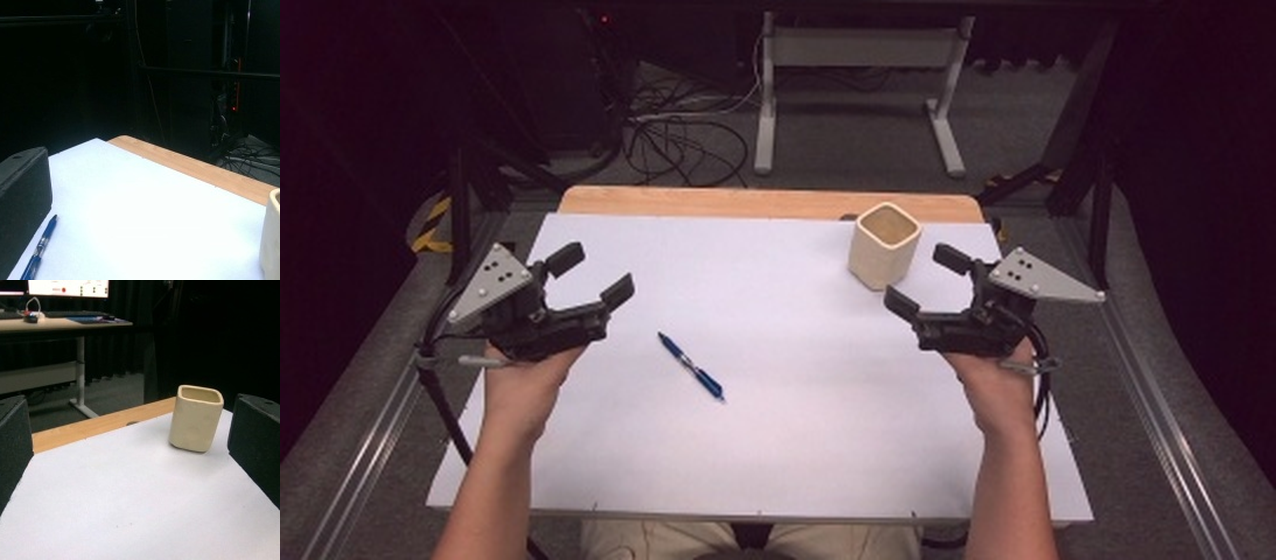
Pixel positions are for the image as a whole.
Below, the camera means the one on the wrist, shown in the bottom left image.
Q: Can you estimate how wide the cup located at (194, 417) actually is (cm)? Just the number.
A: 8.0
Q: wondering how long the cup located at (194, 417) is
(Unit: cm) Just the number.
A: 12.7
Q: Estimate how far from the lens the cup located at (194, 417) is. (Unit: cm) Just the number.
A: 45.5
